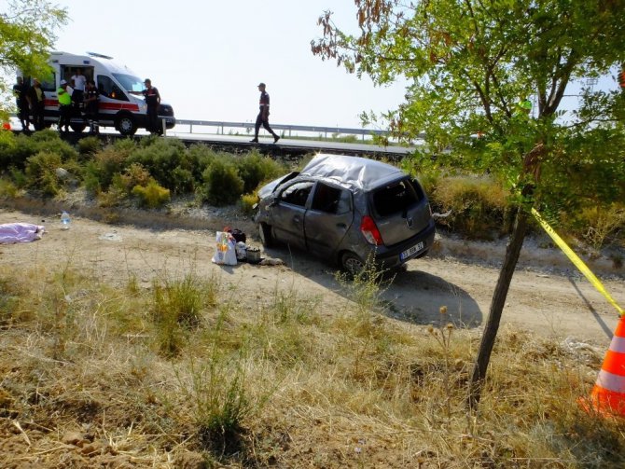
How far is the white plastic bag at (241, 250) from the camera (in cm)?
939.1
